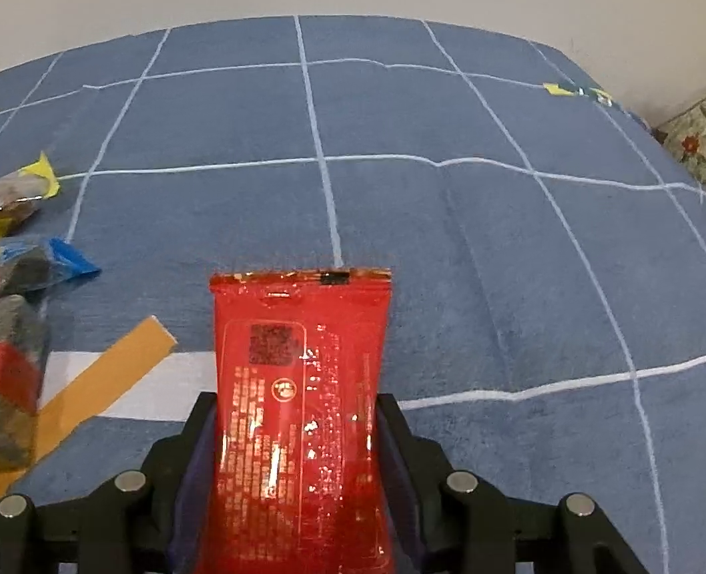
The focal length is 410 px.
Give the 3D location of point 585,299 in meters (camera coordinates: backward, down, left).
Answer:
(-0.164, 0.005, -0.106)

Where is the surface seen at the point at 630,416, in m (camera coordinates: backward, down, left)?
(-0.133, 0.050, -0.115)

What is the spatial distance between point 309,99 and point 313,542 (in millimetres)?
234

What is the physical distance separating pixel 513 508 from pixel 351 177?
0.525 ft

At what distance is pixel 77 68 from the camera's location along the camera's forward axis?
0.27m

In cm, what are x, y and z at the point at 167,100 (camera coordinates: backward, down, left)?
(-23.2, -12.6, 11.9)

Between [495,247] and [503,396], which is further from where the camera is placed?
[495,247]

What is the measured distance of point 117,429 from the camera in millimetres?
113

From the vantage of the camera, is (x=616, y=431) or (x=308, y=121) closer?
(x=616, y=431)

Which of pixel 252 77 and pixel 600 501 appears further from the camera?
pixel 252 77

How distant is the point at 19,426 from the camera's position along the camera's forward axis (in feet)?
0.32

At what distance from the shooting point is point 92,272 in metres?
0.15

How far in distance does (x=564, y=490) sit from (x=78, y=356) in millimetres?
182

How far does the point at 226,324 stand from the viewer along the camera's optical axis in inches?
4.76

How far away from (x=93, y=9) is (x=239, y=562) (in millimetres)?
462

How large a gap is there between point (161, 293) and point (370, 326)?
0.08m

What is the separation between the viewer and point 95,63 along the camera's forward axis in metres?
0.28

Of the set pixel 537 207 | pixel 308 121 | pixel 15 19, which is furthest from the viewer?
pixel 15 19

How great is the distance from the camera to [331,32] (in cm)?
31.3

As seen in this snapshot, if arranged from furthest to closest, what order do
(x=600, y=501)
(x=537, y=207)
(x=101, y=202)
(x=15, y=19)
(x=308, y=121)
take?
(x=15, y=19), (x=308, y=121), (x=537, y=207), (x=101, y=202), (x=600, y=501)

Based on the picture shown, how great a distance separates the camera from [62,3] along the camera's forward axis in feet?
0.85

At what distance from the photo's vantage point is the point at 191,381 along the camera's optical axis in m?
0.13

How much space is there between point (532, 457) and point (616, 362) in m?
0.06
